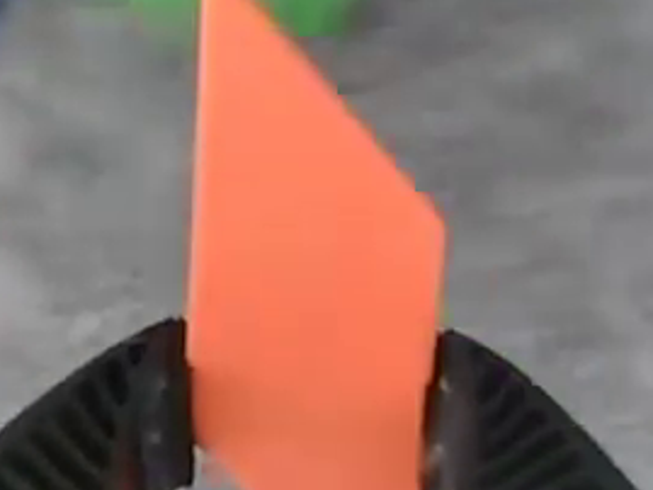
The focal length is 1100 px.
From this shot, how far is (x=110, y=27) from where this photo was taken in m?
0.138

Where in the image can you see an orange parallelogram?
[307, 248]

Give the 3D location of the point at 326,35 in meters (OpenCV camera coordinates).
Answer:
(0.000, -0.026, 0.138)

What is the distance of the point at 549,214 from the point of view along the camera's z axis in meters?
0.150

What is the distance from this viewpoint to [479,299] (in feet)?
0.508

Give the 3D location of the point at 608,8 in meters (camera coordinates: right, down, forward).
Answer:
(0.035, -0.030, 0.137)

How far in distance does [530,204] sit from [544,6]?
2.7cm

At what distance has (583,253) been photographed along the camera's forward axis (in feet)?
0.501

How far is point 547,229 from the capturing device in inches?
5.94

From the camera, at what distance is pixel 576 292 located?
0.509 feet

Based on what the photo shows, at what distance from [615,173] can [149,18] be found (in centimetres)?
6.5

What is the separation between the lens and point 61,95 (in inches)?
5.61

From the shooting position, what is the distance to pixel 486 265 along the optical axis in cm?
15.3
